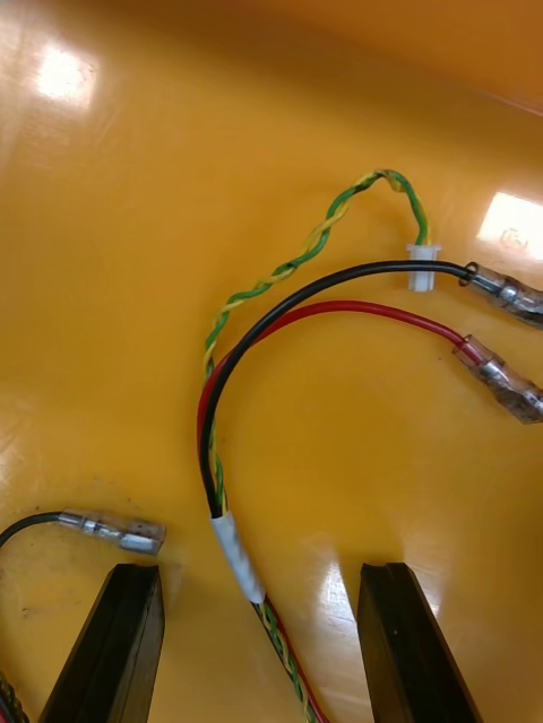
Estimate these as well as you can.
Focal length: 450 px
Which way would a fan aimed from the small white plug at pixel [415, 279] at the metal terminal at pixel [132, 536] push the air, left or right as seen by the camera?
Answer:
left
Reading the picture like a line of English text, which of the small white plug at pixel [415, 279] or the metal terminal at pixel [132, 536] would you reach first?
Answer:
the metal terminal
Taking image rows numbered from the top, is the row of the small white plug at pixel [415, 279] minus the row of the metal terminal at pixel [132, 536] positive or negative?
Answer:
negative
